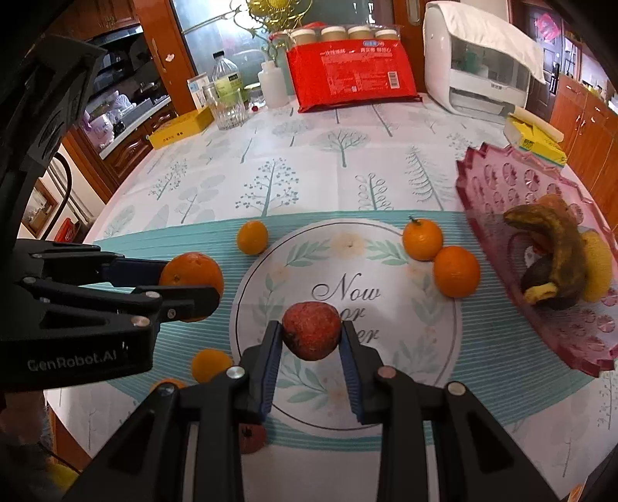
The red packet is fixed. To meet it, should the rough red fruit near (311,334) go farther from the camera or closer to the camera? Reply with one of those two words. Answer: farther
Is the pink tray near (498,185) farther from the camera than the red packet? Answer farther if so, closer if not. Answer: closer
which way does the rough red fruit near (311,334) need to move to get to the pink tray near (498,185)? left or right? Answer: right
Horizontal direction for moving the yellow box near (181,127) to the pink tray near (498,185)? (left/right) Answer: right
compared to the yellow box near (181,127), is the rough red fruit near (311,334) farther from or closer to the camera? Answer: closer
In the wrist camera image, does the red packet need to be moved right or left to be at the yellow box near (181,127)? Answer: left
